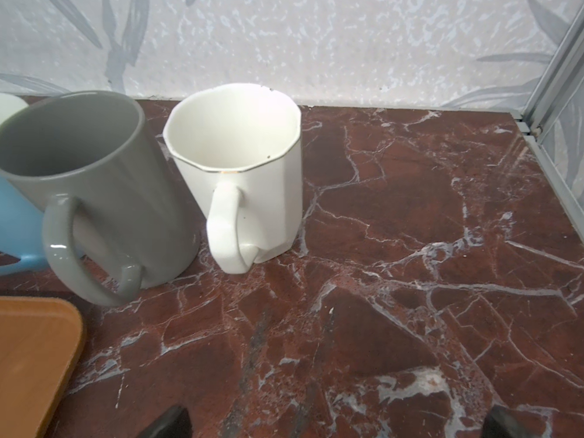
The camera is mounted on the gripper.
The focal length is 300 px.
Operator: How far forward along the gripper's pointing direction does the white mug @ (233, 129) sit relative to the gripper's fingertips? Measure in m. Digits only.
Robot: 0.176
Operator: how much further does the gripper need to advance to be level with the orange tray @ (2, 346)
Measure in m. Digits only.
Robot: 0.102
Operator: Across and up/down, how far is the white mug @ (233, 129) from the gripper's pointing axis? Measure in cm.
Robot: 7.1 to the left, 6.4 up
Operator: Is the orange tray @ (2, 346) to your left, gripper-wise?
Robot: yes
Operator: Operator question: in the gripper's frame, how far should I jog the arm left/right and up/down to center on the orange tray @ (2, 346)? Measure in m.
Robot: 0.235 to the left, 0.065 down
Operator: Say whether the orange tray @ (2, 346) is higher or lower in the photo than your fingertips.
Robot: higher
